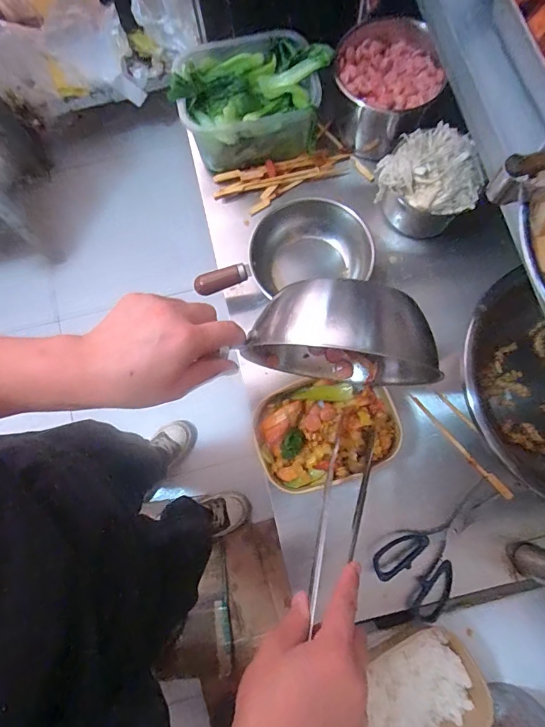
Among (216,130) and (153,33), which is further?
(153,33)

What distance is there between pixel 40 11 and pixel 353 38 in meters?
1.44

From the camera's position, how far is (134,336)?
30.7cm

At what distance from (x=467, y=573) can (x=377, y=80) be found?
2.212 feet

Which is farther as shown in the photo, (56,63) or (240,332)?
(56,63)

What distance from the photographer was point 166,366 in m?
0.31

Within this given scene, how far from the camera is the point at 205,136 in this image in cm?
55.8

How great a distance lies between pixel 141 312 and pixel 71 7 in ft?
5.12

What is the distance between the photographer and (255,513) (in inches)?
51.19

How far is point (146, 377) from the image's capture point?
30.9 cm

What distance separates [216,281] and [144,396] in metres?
0.26

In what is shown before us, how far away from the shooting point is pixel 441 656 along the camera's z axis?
0.51 metres

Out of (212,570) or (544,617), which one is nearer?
(544,617)

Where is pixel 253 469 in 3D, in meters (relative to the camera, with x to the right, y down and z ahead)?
(-0.060, 0.333, 1.304)

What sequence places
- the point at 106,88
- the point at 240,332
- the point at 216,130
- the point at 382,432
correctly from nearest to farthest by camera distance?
the point at 240,332 → the point at 382,432 → the point at 216,130 → the point at 106,88

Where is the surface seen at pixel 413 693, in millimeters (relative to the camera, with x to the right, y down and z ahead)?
(171, 398, 502)

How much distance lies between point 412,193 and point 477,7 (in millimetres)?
184

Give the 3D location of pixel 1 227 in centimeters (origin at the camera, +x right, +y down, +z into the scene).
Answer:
(-79.5, -40.0, 122.0)

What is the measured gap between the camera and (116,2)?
130.0 cm

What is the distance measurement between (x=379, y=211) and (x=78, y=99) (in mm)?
1254

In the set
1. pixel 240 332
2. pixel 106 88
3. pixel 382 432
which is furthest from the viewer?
pixel 106 88

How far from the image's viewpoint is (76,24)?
130.3 centimetres

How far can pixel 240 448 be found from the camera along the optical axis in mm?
1313
